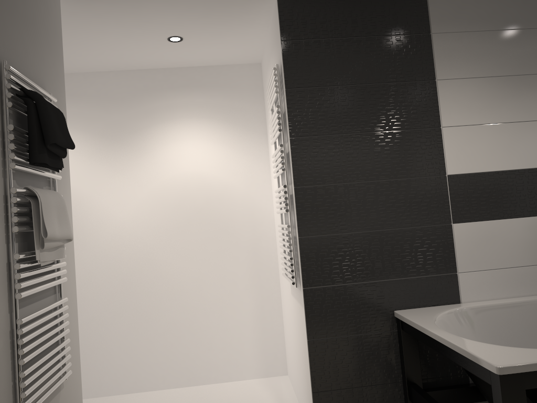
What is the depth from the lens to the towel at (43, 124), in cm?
192.5
